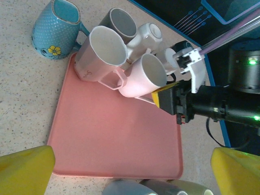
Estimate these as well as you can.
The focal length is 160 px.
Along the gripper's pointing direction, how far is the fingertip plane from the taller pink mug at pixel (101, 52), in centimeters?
23.8 cm
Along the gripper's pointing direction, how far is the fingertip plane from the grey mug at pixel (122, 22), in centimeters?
31.1 cm
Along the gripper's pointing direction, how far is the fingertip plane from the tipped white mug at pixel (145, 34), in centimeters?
36.4 cm
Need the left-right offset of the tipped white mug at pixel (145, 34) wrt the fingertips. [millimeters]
right by 33 mm
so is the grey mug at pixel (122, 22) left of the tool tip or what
yep
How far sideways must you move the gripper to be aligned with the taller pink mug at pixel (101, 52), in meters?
left by 0.060 m
